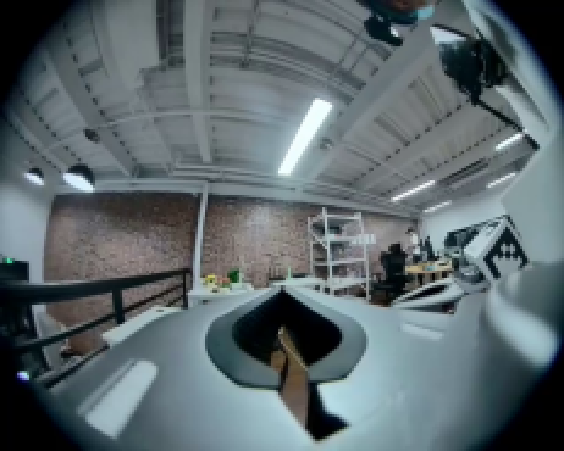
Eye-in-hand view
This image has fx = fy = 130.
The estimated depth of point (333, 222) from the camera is 2.71 m.
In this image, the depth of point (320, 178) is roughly 3.13 m.
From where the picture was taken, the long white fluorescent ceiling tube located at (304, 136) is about 1.30 m away.
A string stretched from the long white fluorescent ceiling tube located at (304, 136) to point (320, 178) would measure 1.96 m.
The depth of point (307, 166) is 2.56 m.
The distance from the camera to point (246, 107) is 1.38 m.
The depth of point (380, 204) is 3.84 m.
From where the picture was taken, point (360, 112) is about 1.16 m away.
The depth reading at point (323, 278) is 2.65 m.
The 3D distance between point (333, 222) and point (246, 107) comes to 2.55 m.
